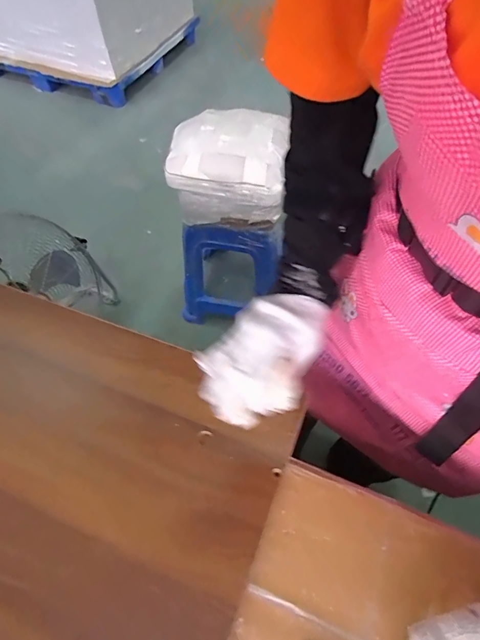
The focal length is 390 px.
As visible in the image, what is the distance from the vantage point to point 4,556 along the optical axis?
32.6cm

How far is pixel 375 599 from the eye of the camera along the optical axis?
32.7 cm

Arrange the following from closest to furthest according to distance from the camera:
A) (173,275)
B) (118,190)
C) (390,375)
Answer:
(390,375) → (173,275) → (118,190)

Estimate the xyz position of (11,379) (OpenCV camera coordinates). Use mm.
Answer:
(-250, 65, 422)

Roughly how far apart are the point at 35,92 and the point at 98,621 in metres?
2.732

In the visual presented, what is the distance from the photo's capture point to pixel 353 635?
1.037ft

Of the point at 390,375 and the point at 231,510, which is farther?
the point at 390,375

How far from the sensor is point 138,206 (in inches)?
81.19

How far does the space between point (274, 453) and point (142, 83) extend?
8.003 feet

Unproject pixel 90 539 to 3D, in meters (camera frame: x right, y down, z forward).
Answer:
(-0.129, 0.189, 0.332)

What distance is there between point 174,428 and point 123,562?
12.1 centimetres

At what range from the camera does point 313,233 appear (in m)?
0.388

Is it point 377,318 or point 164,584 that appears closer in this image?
point 164,584

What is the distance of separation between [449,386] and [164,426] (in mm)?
280

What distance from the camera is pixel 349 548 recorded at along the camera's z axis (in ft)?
1.148

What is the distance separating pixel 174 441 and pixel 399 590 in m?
0.237

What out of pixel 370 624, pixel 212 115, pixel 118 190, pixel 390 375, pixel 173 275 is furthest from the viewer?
pixel 118 190

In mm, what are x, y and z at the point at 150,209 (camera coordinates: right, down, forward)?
(-482, -598, 2082)

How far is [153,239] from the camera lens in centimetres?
179.6

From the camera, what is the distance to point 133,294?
162.4 centimetres

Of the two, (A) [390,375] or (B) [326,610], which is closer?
(B) [326,610]

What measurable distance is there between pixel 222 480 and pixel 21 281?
97.7 cm

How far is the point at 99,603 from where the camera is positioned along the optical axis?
31.2cm
